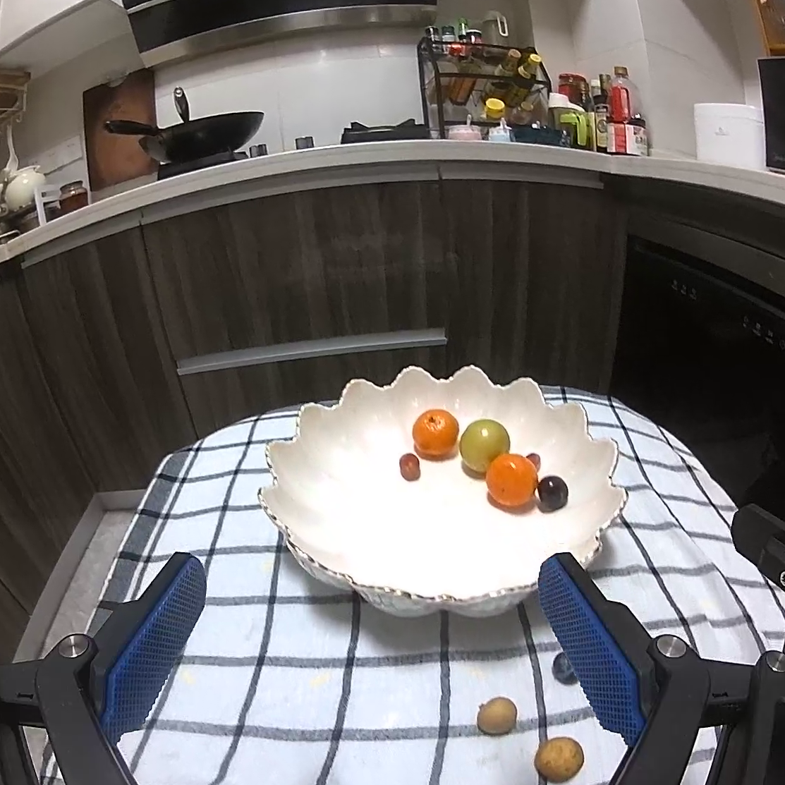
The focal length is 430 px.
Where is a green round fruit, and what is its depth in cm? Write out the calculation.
Pixel: (484, 440)
Endpoints: (462, 463), (502, 425)
Size in the image = √((502 - 462)² + (463 - 425)²) = 55 px
Real size ≈ 5.0 cm
Distance = focal length · real size / size in the image = 430 · 5.0 / 55 = 39.1 cm
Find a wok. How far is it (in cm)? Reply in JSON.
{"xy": [208, 130], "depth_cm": 75.6}
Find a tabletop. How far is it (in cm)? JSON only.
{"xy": [307, 768], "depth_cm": 19.4}
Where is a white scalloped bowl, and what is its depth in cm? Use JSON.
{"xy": [349, 521], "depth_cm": 36.2}
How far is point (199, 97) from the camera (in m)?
0.953
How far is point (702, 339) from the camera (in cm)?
56.6
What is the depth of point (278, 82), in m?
0.957
